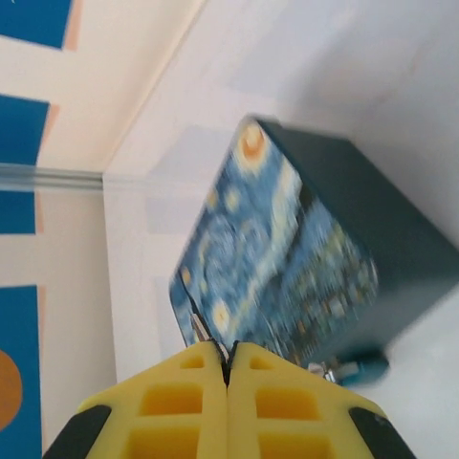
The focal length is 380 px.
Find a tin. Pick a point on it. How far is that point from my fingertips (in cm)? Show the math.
Where the fingertips would meet: at (229, 363), depth ≈ 9.4 cm
Tin: at (302, 249), depth ≈ 17.8 cm
Forward = object depth − fingertip depth = 17.8 − 9.4 = 8.4 cm
Right of the fingertips ≈ 3.6 cm
Down from the fingertips ≈ -2.4 cm
Total distance = √(forward² + right² + down²) = √(8.4² + 3.6² + (-2.4)²) = 9.4 cm
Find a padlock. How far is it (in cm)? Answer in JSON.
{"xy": [364, 366], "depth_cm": 20.8}
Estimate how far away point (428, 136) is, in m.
0.20
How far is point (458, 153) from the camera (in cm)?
19.0
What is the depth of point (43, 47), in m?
0.48
